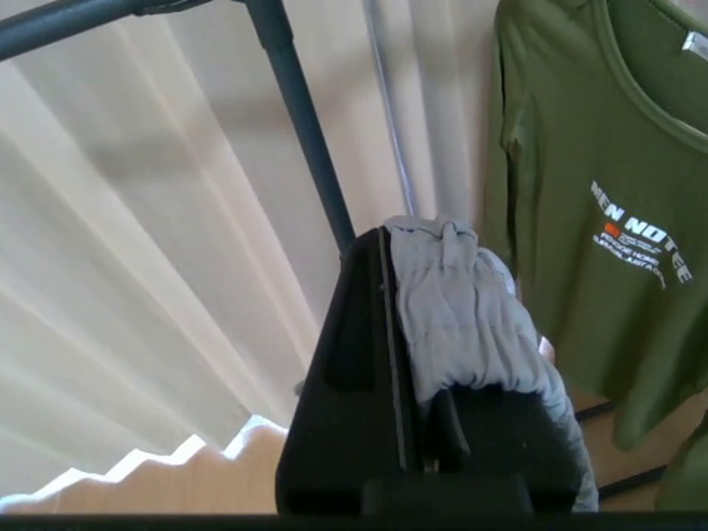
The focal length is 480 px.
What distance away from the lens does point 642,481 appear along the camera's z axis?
96.4 centimetres

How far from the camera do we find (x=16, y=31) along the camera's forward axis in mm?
268

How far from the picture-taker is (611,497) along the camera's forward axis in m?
0.97

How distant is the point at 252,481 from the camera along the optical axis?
46.99 inches
